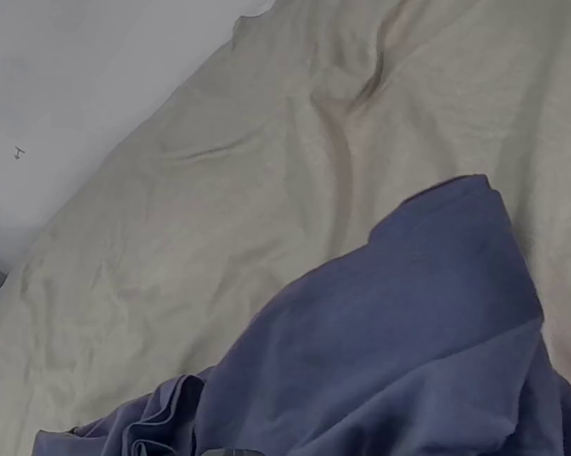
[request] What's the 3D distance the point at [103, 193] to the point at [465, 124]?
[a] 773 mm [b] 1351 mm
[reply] [a]
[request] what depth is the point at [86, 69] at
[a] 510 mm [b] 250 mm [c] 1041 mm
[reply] [c]
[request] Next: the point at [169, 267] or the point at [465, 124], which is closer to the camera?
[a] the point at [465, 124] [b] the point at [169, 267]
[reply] [a]
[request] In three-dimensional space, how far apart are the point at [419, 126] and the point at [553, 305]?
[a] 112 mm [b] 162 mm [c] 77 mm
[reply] [b]
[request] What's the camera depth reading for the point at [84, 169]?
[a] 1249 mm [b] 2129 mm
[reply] [a]
